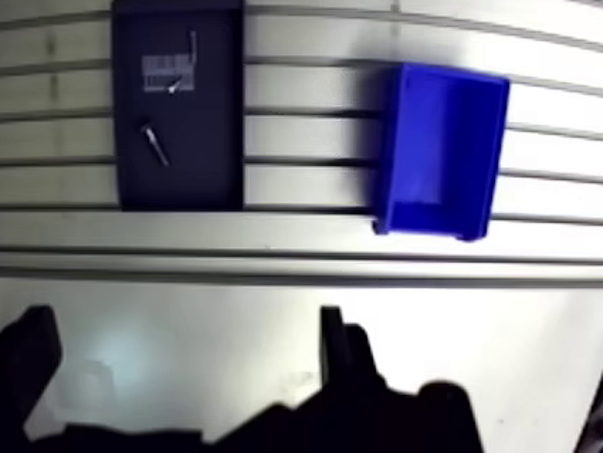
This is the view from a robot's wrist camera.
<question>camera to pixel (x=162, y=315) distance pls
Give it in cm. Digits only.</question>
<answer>57.7</answer>
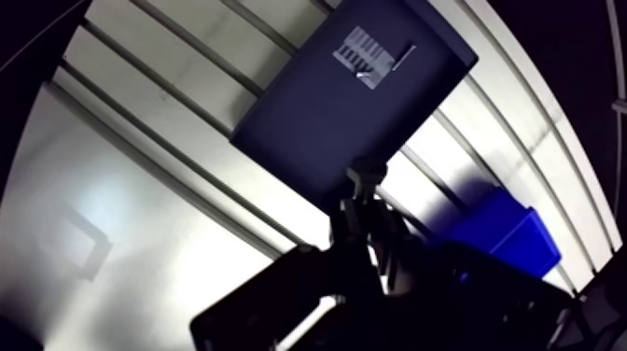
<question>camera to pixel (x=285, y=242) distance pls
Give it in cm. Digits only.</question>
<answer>39.0</answer>
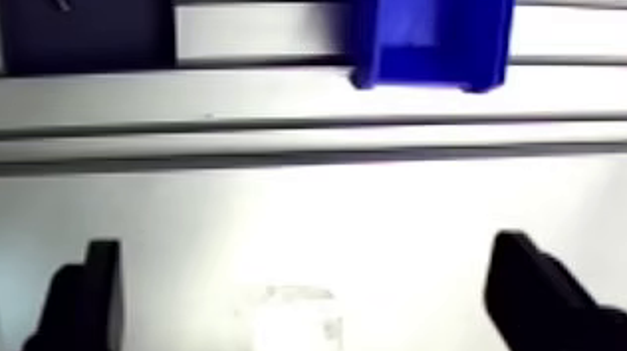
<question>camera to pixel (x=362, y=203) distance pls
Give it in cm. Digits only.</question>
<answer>61.8</answer>
